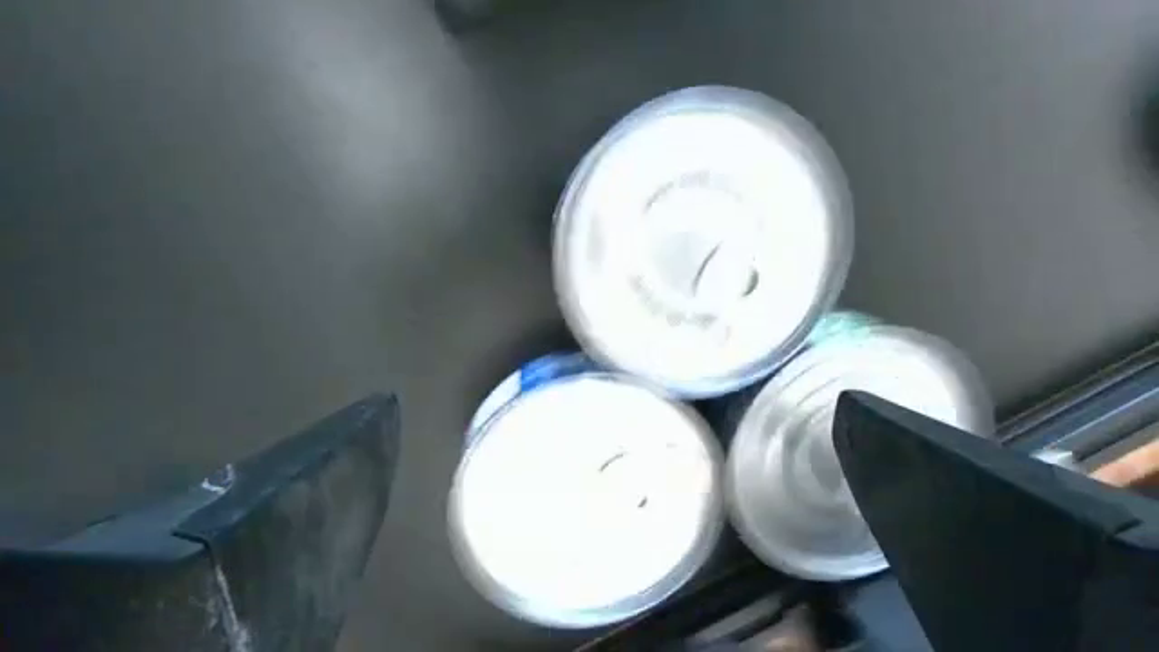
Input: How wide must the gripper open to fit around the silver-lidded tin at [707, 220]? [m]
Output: Roughly 0.088 m.
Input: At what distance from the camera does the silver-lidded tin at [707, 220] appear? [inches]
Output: Roughly 6.7 in.
